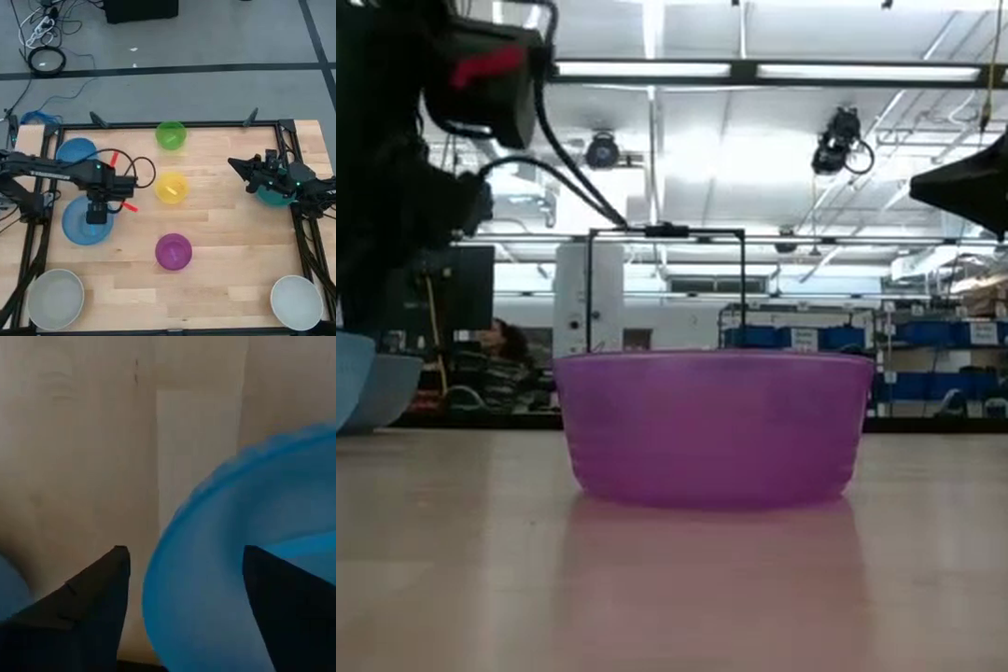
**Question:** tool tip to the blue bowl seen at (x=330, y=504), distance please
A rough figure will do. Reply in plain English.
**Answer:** approx 4 inches

